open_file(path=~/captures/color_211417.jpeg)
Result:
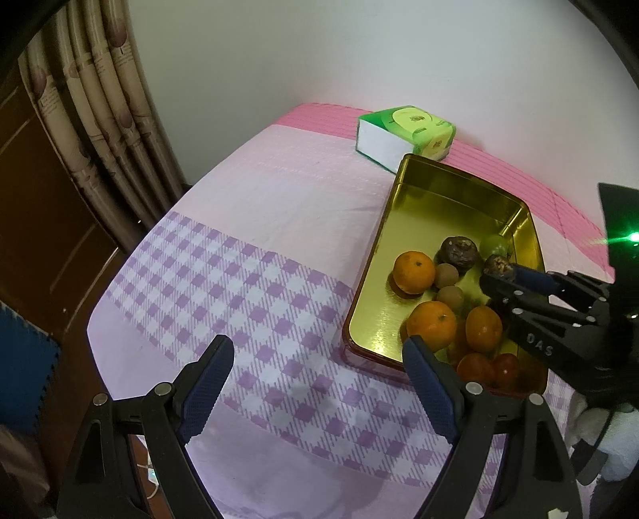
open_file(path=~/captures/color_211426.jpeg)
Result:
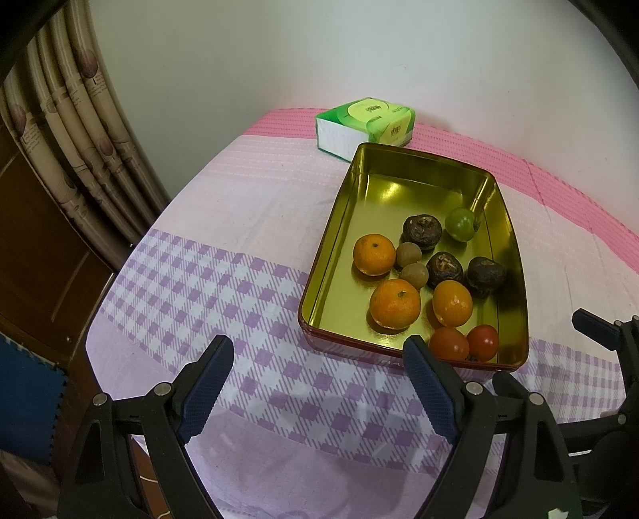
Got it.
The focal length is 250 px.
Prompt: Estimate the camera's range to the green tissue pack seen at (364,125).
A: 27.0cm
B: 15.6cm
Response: A

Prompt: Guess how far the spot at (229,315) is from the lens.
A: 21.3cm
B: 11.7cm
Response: A

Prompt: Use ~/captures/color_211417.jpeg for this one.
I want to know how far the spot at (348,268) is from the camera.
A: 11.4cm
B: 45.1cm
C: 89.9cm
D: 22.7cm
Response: D

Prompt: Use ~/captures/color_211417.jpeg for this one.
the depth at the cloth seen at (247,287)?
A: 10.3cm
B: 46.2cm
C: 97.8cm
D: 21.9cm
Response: D

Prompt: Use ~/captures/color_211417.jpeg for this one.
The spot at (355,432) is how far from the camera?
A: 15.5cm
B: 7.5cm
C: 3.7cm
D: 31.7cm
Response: A

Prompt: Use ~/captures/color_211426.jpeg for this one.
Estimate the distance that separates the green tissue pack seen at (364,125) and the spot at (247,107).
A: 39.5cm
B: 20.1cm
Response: A

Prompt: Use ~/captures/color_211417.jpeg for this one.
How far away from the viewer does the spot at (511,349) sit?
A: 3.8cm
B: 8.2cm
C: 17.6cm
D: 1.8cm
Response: C

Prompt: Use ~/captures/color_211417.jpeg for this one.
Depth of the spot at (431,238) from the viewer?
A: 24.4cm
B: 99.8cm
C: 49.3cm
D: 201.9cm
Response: A

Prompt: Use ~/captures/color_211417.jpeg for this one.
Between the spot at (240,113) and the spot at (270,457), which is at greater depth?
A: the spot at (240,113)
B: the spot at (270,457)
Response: A

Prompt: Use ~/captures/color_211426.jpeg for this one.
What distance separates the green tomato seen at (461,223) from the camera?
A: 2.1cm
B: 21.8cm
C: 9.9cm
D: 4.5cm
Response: B

